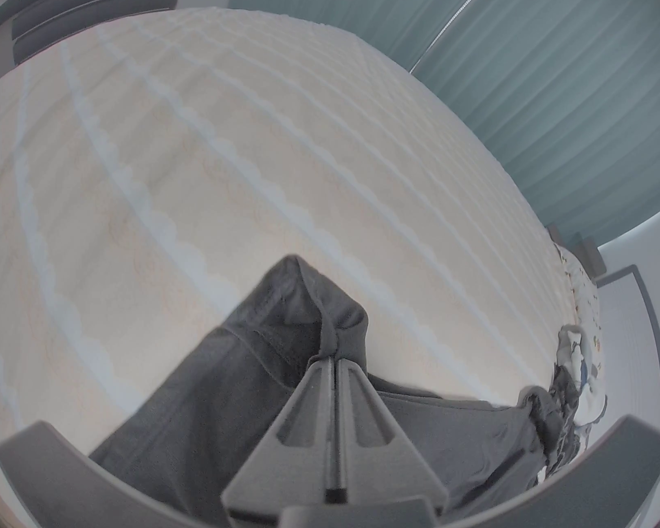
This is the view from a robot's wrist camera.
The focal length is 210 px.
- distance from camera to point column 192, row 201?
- I'd estimate 12.0 centimeters.
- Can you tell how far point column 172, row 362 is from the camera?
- Close to 8.6 centimeters.
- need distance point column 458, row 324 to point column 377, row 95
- Straight line: 41.4 centimeters.
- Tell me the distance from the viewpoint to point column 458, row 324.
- It's roughly 18.5 centimeters from the lens.
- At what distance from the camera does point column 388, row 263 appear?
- 17.2 centimeters from the camera.
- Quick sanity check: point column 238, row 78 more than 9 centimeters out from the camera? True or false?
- True.
